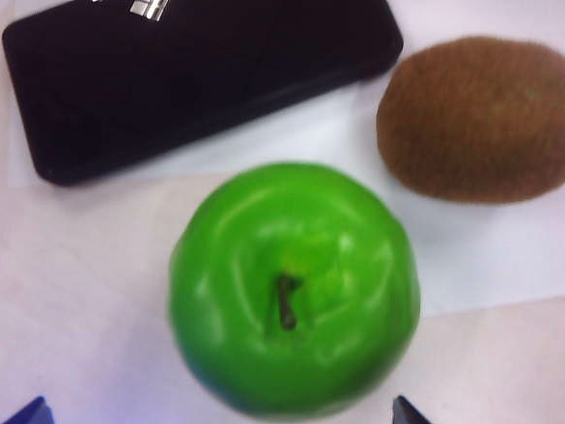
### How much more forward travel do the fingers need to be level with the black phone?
In the pointing direction, the distance still to close between the jaws and the black phone is 13.7 centimeters.

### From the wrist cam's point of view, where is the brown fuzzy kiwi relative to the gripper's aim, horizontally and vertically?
The horizontal and vertical correction to target the brown fuzzy kiwi is 7.4 centimeters right and 3.9 centimeters up.

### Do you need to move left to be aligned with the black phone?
yes

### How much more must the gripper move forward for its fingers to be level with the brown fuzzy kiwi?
Only counting the approach direction, the brown fuzzy kiwi is forward of the fingertip plane by 7.8 centimeters.

